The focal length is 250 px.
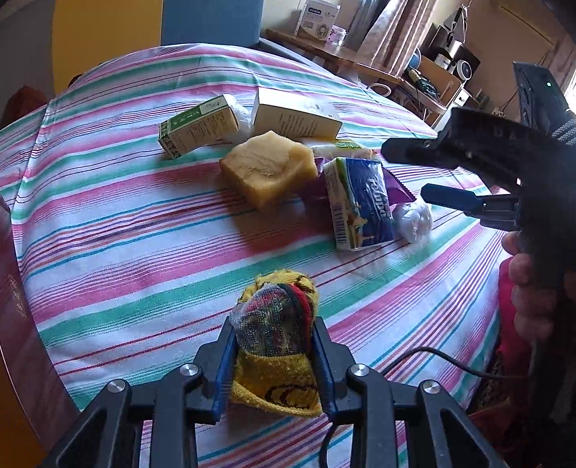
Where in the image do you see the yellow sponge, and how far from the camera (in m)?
[269, 171], 0.182 m

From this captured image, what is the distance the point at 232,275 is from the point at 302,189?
0.094 meters

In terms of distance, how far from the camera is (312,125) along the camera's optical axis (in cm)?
26.0

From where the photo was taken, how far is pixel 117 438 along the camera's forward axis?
0.112 ft

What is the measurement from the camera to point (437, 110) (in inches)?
53.08

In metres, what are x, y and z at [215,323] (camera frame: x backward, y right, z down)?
(-0.137, -0.044, 0.054)

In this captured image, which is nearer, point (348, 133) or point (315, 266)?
point (315, 266)

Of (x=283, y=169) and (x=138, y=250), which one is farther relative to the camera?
(x=283, y=169)

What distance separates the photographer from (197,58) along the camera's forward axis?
0.301m

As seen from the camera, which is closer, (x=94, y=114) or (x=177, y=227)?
(x=177, y=227)

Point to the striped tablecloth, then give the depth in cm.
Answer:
(127, 235), 15.3 cm

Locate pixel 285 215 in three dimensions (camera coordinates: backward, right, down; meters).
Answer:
(-0.208, -0.002, -0.016)

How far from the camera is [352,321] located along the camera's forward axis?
166 mm

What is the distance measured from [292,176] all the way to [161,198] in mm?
108

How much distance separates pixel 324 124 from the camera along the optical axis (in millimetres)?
259

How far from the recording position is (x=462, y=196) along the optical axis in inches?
6.93

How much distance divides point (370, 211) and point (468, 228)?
0.827 feet

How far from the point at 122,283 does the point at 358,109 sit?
0.484 metres

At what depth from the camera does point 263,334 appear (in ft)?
0.310
